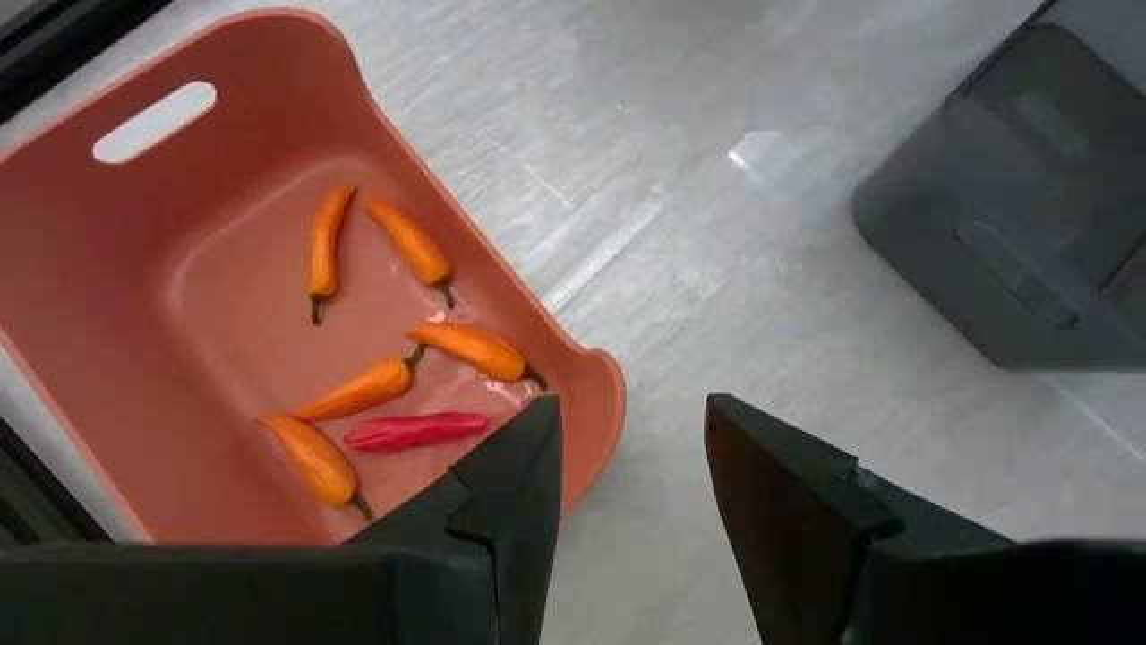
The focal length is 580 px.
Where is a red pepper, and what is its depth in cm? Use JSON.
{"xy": [391, 432], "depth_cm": 24.6}
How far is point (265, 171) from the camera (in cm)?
26.3
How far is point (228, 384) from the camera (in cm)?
25.4
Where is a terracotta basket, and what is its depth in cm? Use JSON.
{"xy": [165, 343], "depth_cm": 24.7}
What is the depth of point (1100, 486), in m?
0.273
